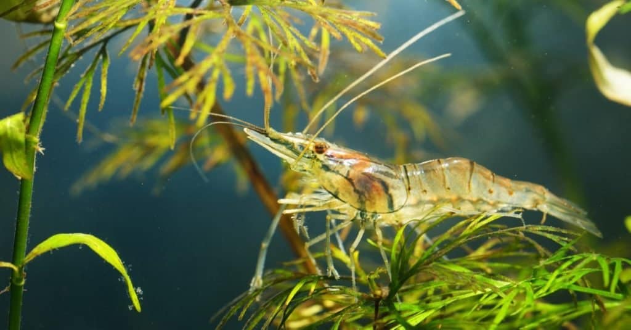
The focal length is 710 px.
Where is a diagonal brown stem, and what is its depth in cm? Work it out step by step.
Location: (256, 176)
Edge pixels: (172, 43), (314, 272)
Size in pixels = sqrt((314 - 172)**2 + (272 - 43)**2) = 269 px
Physical size ~ 3.6 cm
Distance from the camera = focal length * physical size / size in pixels = 710 * 3.6 / 269 = 9.5 cm
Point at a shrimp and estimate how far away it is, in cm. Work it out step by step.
Location: (390, 184)
Edge pixels: (194, 162), (585, 213)
Size in pixels = sqrt((585 - 194)**2 + (213 - 162)**2) = 394 px
Physical size ~ 4.5 cm
Distance from the camera = focal length * physical size / size in pixels = 710 * 4.5 / 394 = 8.1 cm
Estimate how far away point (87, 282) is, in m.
0.089
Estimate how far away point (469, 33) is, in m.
0.108
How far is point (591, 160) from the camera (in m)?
0.126
